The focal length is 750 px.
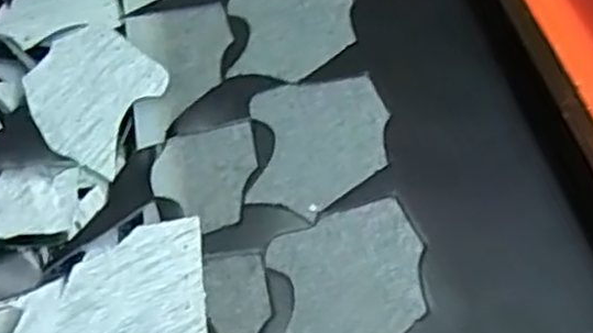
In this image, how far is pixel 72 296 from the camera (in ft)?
1.455

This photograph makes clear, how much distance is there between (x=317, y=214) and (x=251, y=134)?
3.09 inches

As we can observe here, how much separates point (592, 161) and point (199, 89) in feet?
0.882

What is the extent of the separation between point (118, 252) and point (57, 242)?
53 mm

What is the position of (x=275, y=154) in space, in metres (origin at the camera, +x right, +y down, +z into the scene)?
(-0.015, -0.008, 0.521)

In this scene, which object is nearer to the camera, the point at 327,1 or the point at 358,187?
the point at 358,187

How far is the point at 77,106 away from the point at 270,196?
15.4 centimetres

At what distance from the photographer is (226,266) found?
18.17 inches

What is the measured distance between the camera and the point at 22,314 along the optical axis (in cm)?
41.1

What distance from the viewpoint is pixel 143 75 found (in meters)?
0.539

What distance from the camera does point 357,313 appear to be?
0.457 metres

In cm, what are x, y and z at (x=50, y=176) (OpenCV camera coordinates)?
(-16.8, 0.7, 49.5)

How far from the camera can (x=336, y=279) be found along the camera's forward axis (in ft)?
1.540

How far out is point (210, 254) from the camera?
46.3 centimetres

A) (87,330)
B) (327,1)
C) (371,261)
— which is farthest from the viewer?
(327,1)

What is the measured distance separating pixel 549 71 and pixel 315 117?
16.3cm

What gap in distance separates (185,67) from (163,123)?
62 millimetres

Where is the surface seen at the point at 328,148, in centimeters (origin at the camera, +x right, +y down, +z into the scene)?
(2.1, -1.2, 52.9)

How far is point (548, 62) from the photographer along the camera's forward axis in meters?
0.534

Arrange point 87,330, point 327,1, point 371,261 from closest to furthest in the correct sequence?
point 87,330 < point 371,261 < point 327,1

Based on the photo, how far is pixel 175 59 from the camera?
55.5 cm
